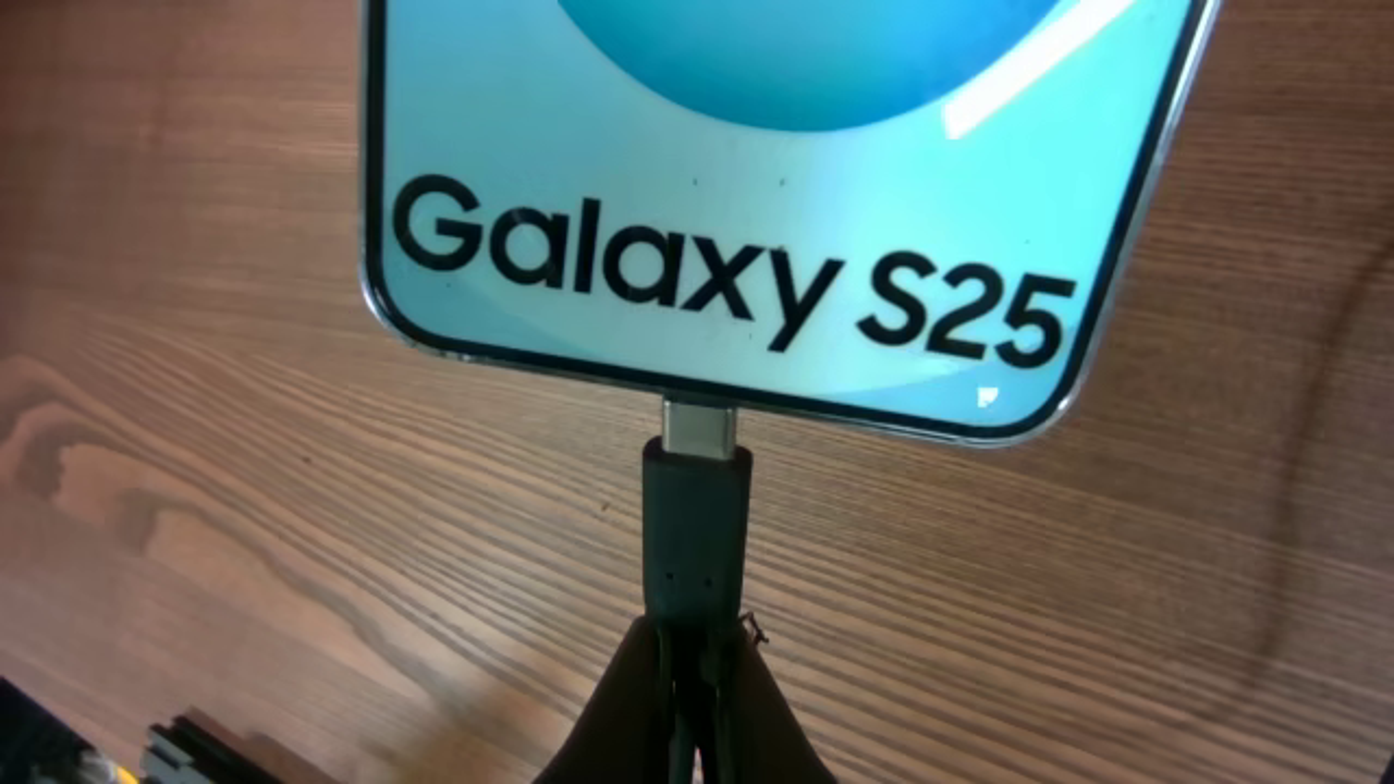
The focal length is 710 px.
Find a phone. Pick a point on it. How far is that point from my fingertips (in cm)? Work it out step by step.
Where the fingertips would meet: at (688, 649), depth ≈ 9.5 cm
Phone: at (776, 205), depth ≈ 6.2 cm
Ahead = object depth − fingertip depth = 6.2 − 9.5 = -3.3 cm
Right of the fingertips ≈ 0.8 cm
Down from the fingertips ≈ -5.1 cm
Distance = √(ahead² + right² + down²) = √((-3.3)² + 0.8² + (-5.1)²) = 6.1 cm
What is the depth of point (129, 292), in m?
0.487
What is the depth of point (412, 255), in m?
0.066
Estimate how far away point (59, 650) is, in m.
0.495
